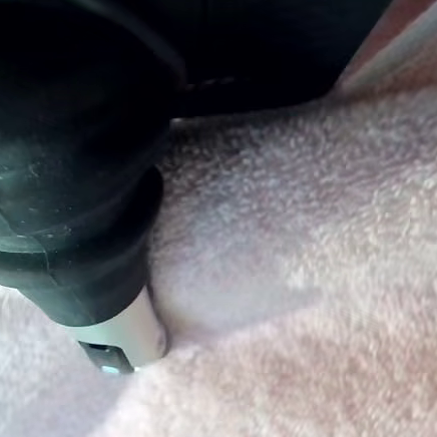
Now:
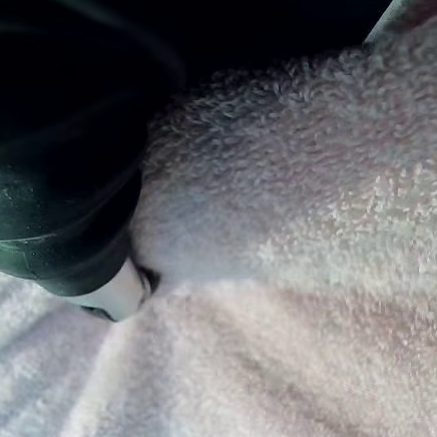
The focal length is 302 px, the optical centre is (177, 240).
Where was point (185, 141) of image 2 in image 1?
moved
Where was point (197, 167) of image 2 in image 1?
moved
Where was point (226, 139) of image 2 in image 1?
moved
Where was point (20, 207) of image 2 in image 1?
moved
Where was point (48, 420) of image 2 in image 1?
out of view
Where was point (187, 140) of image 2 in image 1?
moved
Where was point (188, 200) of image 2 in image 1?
moved
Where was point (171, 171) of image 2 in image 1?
moved
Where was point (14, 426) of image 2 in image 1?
out of view
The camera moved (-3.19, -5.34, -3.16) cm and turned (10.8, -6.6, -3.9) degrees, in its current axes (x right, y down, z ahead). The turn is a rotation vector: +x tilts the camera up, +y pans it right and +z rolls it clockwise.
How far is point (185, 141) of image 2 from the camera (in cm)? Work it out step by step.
In image 1: it moved, so can't triangulate
Depth by eye ≈ 6.4 cm
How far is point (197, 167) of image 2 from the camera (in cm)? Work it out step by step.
In image 1: it moved, so can't triangulate
Depth by eye ≈ 6.5 cm
